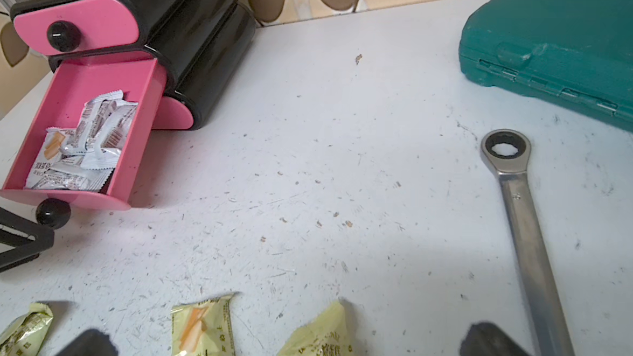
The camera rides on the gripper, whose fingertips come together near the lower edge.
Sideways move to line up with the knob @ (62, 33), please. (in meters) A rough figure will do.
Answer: left 0.24 m
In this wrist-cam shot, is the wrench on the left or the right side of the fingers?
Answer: right
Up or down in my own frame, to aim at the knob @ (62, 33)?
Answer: up
